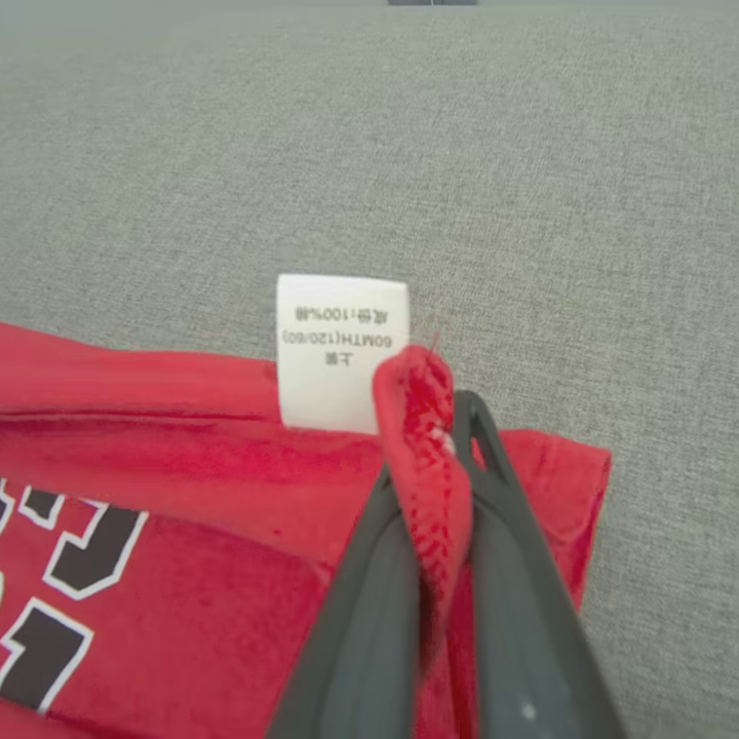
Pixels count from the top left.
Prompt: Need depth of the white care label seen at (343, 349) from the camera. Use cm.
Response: 10 cm.

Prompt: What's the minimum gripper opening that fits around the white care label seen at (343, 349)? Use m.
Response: 0.02 m.

